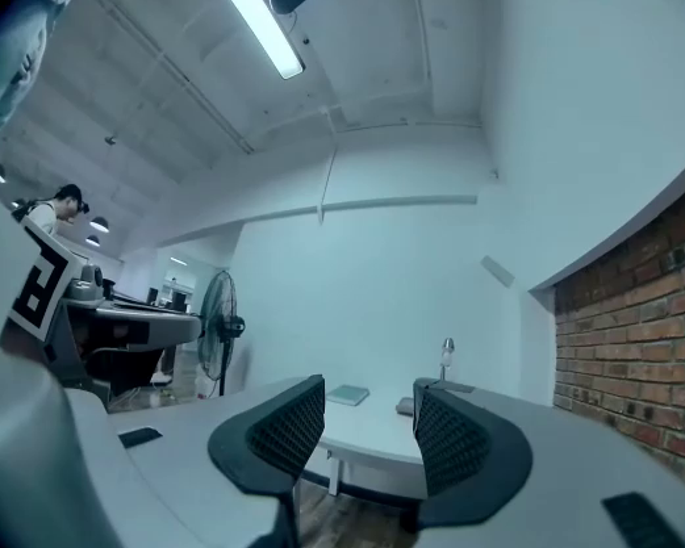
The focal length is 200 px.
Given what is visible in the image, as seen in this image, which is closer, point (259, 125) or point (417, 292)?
point (417, 292)

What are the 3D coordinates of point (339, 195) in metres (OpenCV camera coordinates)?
(-0.030, -0.657, 1.601)

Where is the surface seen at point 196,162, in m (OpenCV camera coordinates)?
(-2.743, -2.042, 3.046)

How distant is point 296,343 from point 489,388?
124.4cm

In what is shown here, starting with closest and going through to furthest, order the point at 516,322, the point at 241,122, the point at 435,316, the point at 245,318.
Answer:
the point at 516,322
the point at 435,316
the point at 245,318
the point at 241,122

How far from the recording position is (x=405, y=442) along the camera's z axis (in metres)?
0.616

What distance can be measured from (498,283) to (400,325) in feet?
2.139

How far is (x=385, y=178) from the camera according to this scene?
1483mm

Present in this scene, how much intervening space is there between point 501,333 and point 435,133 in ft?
5.641

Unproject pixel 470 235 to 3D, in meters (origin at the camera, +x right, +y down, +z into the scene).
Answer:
(0.823, -0.255, 1.124)

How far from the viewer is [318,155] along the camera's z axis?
6.353 ft

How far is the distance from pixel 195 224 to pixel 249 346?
220.1 cm

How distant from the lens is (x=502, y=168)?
1.014m

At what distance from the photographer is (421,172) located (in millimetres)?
1367

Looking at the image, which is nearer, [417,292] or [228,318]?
[417,292]

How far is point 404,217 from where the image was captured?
136.0cm

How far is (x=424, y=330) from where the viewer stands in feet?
3.468

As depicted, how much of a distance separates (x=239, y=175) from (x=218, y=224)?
0.795 meters

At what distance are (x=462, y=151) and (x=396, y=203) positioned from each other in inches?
28.71

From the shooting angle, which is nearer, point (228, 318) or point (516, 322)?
point (516, 322)

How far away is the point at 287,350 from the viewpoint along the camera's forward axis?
136.9 centimetres

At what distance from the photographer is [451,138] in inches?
54.03

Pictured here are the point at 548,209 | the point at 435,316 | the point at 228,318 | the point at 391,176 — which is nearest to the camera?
the point at 548,209
